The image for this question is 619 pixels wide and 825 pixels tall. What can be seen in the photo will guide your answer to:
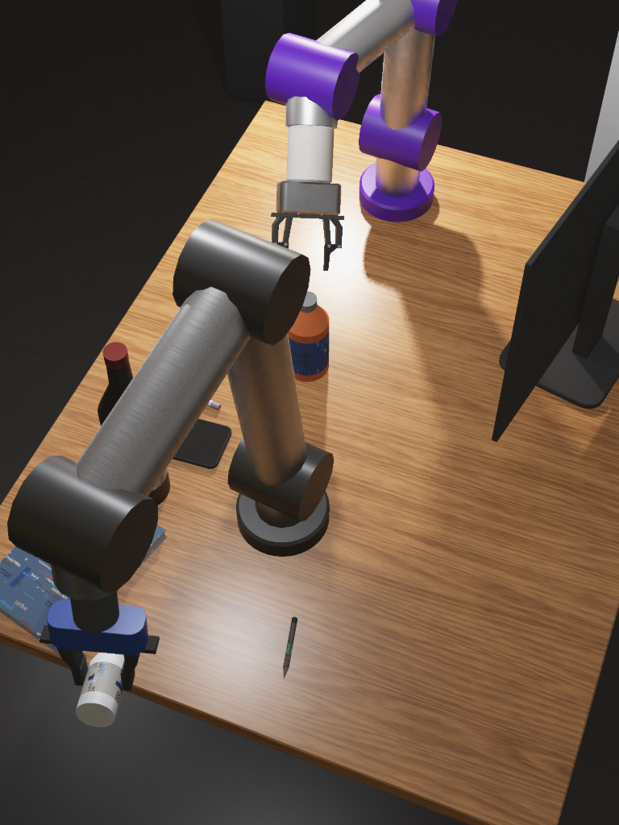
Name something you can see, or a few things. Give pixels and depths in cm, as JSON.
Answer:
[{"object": "bottle", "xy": [101, 690], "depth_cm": 129.7}]

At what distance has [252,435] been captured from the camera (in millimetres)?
1462

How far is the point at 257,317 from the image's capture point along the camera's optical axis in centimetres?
119.8

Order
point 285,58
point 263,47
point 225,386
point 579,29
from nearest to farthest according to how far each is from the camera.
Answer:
point 285,58, point 225,386, point 263,47, point 579,29

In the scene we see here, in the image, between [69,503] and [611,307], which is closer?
[69,503]

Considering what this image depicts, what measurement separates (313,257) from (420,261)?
17.5 cm

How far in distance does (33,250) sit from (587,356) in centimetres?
188.3

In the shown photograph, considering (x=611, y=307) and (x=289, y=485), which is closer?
(x=289, y=485)

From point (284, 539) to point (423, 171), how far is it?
760 mm

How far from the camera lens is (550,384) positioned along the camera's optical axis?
183.1cm

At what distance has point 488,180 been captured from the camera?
6.934 ft

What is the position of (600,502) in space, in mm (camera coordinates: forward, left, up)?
(1717, -409, -126)

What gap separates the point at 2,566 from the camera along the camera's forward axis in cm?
164.1

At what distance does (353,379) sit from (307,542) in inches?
12.22

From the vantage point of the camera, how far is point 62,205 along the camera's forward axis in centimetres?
339.9

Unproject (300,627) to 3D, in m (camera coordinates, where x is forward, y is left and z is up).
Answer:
(1.603, 0.012, -0.281)

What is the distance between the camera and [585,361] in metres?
1.857

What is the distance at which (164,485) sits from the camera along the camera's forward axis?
67.09 inches
